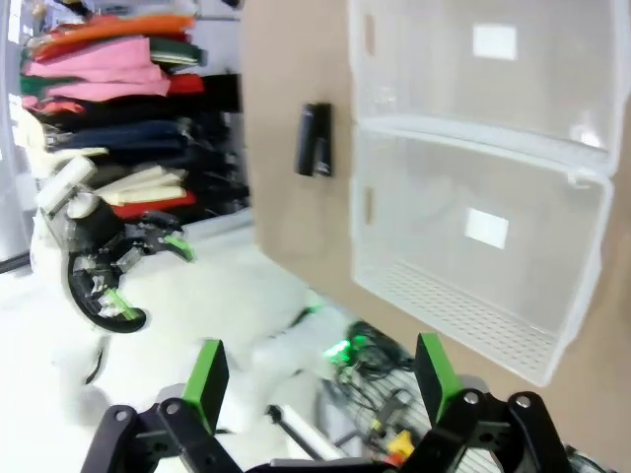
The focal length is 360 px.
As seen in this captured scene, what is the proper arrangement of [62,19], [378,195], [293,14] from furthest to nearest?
[62,19], [293,14], [378,195]

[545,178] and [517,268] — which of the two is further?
[517,268]

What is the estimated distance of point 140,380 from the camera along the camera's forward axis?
5.542 feet

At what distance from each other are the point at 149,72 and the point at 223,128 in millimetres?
1617

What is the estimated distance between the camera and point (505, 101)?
12.40 inches

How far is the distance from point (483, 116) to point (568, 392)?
13.40 inches

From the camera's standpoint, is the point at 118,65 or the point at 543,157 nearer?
the point at 543,157

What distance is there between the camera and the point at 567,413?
33.0cm

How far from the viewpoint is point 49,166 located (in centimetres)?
127.1

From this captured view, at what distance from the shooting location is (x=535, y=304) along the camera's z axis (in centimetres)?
34.9

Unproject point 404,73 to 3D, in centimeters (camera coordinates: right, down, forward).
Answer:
(11.0, -21.0, 40.3)

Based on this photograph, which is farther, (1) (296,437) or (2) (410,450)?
(1) (296,437)

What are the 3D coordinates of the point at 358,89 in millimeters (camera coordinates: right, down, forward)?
(48, -175, 382)

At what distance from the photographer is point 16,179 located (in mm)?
3946

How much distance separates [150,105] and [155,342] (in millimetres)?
1194

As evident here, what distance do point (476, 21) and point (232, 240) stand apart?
1.827 metres

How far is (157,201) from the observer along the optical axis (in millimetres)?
1743

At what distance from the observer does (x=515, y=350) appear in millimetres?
333

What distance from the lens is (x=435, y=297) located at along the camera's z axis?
1.425 feet

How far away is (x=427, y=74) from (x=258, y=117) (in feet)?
1.378

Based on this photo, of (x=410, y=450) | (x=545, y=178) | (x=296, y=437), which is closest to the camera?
(x=545, y=178)

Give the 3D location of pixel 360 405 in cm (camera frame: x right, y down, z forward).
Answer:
(12.1, 45.3, 91.6)

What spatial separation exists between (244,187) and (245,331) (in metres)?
1.094
